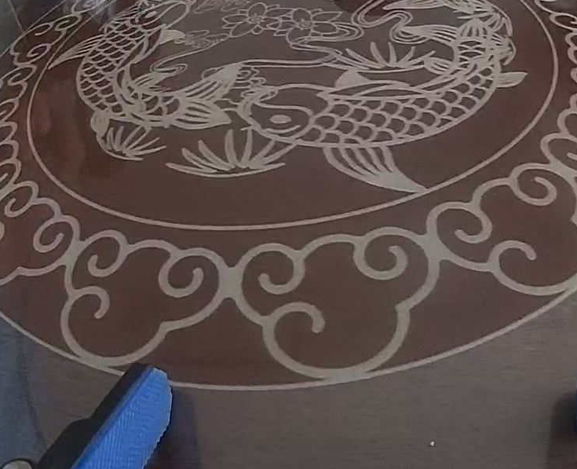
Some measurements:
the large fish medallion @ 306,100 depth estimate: 0.187 m
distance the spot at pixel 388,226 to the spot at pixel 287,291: 0.037 m
